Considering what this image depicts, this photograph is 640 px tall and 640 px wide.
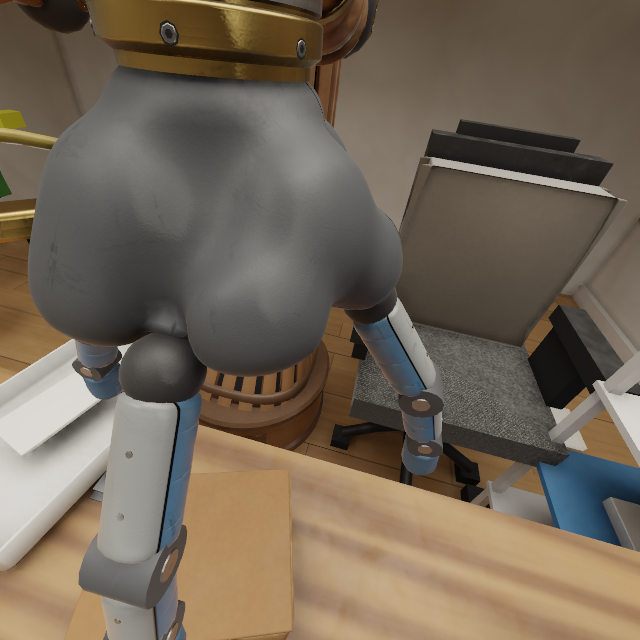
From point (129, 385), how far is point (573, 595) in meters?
0.506

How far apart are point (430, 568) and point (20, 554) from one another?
0.419m

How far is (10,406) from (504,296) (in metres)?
1.083

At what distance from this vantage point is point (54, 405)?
0.392 m

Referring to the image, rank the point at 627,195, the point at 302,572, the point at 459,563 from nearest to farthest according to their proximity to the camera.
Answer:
the point at 302,572 < the point at 459,563 < the point at 627,195

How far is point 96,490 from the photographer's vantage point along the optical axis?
1.175 feet

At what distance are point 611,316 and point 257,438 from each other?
2348 mm

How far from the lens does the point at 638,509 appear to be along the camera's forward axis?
67.8cm

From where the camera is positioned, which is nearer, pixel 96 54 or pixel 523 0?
pixel 523 0

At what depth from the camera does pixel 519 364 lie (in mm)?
953

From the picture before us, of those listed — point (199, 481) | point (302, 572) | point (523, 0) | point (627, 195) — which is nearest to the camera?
point (199, 481)

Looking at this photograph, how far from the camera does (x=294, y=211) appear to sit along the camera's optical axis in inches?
2.95

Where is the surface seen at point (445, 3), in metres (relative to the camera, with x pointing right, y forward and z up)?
(0.647, 1.598, 1.631)

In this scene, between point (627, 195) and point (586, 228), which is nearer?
point (586, 228)

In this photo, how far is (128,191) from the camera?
7.2 centimetres

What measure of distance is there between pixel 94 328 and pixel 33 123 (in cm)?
304.4

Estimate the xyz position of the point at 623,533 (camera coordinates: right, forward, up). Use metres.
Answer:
(0.633, 0.647, -0.445)

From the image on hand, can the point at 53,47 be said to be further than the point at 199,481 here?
Yes

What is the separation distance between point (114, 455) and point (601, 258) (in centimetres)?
293.8

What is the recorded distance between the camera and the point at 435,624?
1.017ft

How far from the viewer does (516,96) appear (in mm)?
1753

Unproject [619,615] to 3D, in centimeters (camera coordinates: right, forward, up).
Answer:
(32.1, 33.2, -31.6)

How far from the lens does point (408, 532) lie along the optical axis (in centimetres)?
36.9
